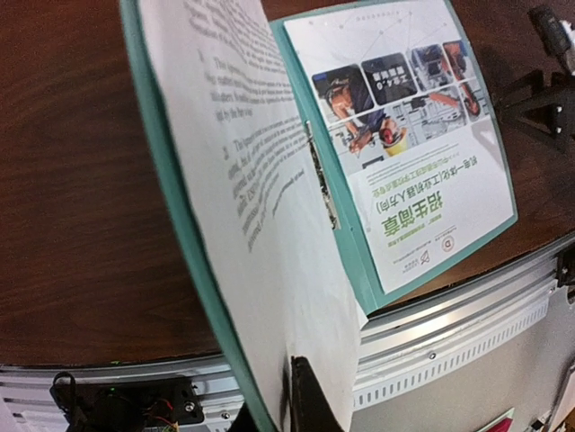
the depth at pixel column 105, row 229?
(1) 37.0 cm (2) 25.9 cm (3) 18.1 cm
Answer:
2
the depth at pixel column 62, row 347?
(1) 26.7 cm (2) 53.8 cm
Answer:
1
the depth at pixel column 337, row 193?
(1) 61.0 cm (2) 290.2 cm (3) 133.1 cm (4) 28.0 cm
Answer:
4
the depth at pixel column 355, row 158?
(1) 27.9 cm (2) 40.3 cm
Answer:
1
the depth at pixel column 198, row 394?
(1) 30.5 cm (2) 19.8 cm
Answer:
1
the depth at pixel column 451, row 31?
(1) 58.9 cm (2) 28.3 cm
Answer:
2
